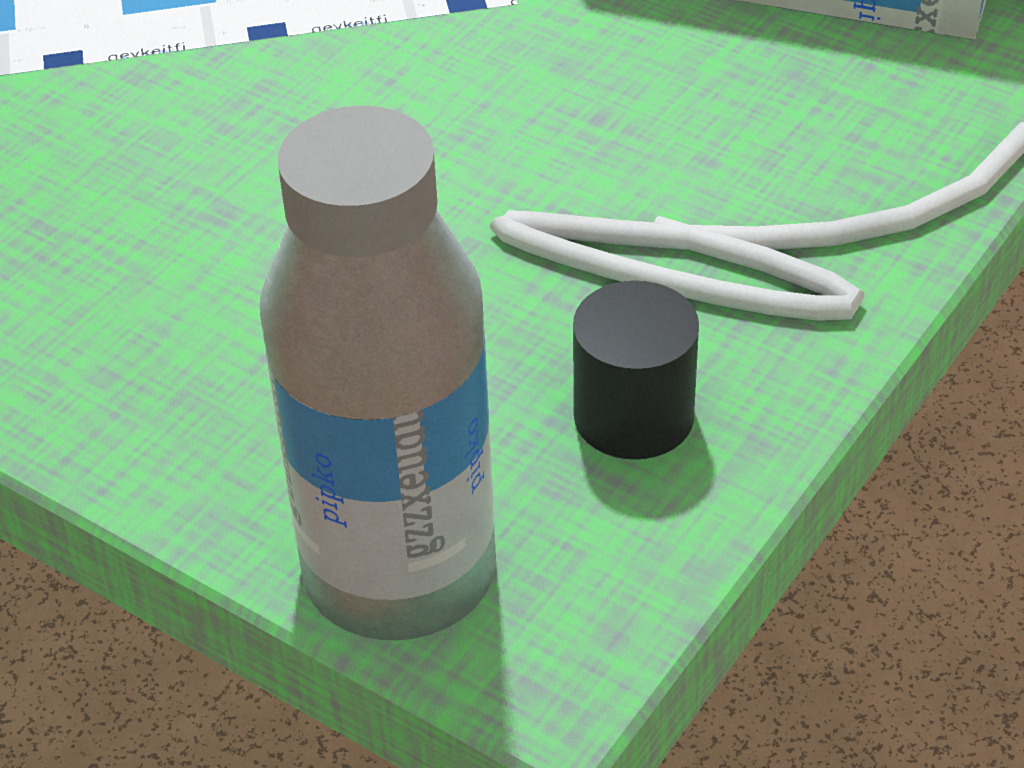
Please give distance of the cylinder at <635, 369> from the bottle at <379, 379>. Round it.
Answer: approximately 4 inches
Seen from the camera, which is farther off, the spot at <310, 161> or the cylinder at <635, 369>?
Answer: the cylinder at <635, 369>
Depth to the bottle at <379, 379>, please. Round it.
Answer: approximately 16 inches
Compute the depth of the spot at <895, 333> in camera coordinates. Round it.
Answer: approximately 21 inches
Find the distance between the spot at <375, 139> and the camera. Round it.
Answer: approximately 16 inches
